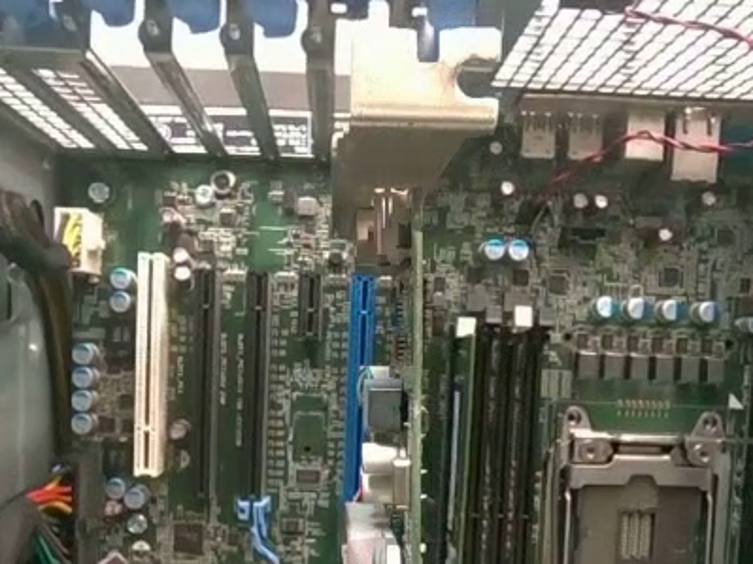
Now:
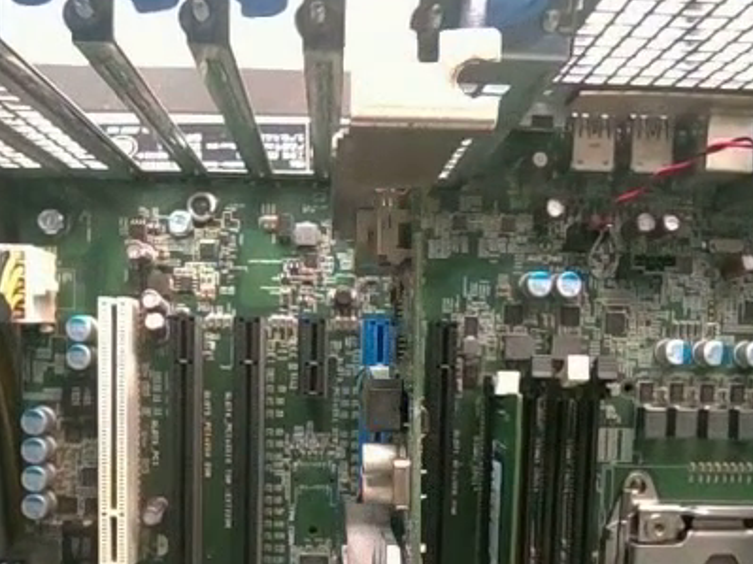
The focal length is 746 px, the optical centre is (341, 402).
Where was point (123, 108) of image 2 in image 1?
[168, 101]
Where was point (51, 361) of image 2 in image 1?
[97, 306]
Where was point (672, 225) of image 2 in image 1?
[602, 203]
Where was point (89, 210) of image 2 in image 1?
[130, 183]
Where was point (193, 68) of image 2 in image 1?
[224, 71]
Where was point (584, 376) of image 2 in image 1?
[528, 323]
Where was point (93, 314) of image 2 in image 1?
[133, 267]
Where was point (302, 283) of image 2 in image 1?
[303, 247]
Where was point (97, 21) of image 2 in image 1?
[161, 38]
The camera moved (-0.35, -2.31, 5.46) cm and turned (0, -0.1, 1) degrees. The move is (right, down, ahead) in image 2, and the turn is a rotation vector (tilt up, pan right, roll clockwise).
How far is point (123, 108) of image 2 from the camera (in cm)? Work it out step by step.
In image 1: (168, 101)
Lens distortion: small
Corrected for the turn = (168, 101) rotated by (0, 0.1, -1) degrees = (164, 104)
Disparity in x = 164 - 123 = 41 px
Pixels from centre = 164 - 341 = -177 px
Depth = (focal length × move right - pixels from centre × move ahead) / disparity = (746 × (-0.35) - (-177) × 5.46) / 41 = (-261.1 - (-966.42)) / 41 = 705.32 / 41 = 17.2 cm
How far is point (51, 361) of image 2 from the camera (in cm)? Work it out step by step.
In image 1: (97, 306)
Lens distortion: small
Corrected for the turn = (97, 306) rotated by (0, 0.1, -1) degrees = (97, 310)
Disparity in y = 310 - 361 = -51 px
Pixels from centre = 310 - 402 = -92 px
Depth = (focal length × move down - pixels from centre × move ahead) / disparity = (746 × (-2.31) - (-92) × 5.46) / (-51) = (-1723.26 - (-502.32)) / (-51) = -1220.94 / (-51) = 23.9 cm
